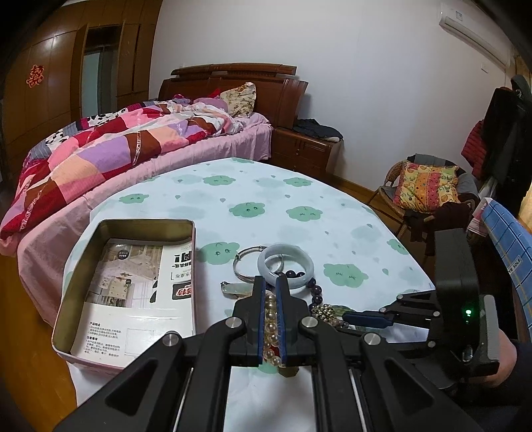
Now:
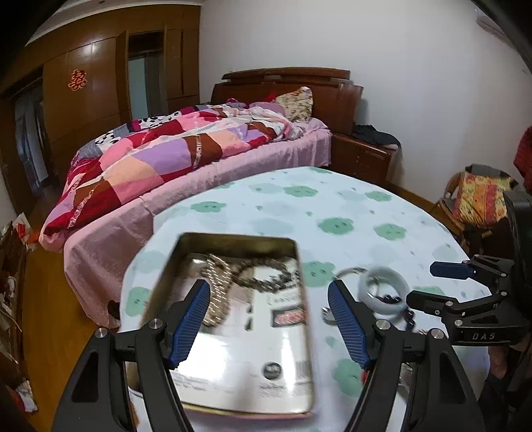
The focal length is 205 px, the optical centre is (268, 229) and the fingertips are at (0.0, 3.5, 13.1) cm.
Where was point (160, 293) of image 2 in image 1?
[83, 274]
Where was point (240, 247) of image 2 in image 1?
[150, 231]
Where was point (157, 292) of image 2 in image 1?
[78, 273]
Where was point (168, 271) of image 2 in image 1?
[90, 255]
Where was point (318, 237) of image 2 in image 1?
[227, 220]
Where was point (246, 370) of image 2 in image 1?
[149, 336]
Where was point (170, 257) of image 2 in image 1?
[89, 241]
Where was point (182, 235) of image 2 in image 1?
[100, 222]
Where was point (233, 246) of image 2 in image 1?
[144, 230]
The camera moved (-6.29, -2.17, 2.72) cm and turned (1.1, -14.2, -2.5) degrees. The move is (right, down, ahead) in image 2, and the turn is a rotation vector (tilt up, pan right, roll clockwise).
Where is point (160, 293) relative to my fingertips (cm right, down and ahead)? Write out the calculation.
Match in image 1: (83, 274)
Lens distortion: noticeable, but triangulation still works here
With the camera's turn undone = (83, 274) rotated by (-1.1, 14.2, 2.5) degrees = (158, 265)
Disparity in y = 265 - 293 = -28 px
Pixels from centre = 265 - 229 = 36 px
Depth = (focal length × move down - pixels from centre × move ahead) / disparity = (205 × (-2.17) - 36 × 2.72) / (-28) = (-444.85 - 97.92) / (-28) = -542.77 / (-28) = 19.4 cm
Right of the camera ≈ -11.8 cm
Down from the camera ≈ 7.1 cm
Offset = (right, down, depth) - fingertips = (-11.8, 7.1, 19.4) - (0.0, 3.5, 13.1) = (-11.8, 3.6, 6.3) cm
If I closed now, would that point be between the fingertips? no
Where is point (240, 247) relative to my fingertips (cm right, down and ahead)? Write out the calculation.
Match in image 1: (150, 231)
Lens distortion: too large to triangulate
Depth ≈ 26.0 cm
Right of the camera = (x - centre x) × depth / focal length = (240 - 268) × 26.0 / 205 = -3.6 cm
Down from the camera = (y - centre y) × depth / focal length = (247 - 229) × 26.0 / 205 = 2.3 cm
Offset = (right, down, depth) - fingertips = (-3.6, 2.3, 26.0) - (0.0, 3.5, 13.1) = (-3.6, -1.2, 12.9) cm
If I closed now, would that point be between the fingertips? no
